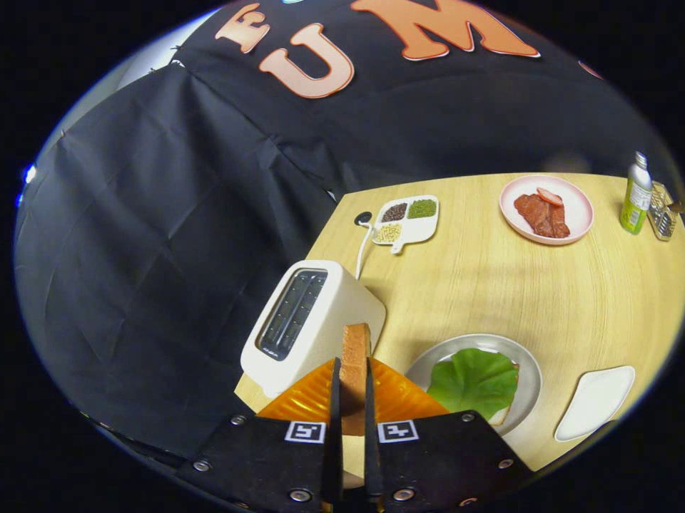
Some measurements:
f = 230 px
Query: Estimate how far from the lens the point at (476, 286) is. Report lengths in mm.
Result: Roughly 342 millimetres.
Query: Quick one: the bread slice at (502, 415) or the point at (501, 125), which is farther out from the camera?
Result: The point at (501, 125).
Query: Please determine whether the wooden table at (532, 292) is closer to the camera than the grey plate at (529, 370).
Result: No.
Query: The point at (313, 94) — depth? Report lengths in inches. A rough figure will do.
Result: Roughly 23 inches.
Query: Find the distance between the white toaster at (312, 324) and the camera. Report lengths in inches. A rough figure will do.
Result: Roughly 10 inches.
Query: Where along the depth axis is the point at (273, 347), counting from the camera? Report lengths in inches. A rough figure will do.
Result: Roughly 11 inches.
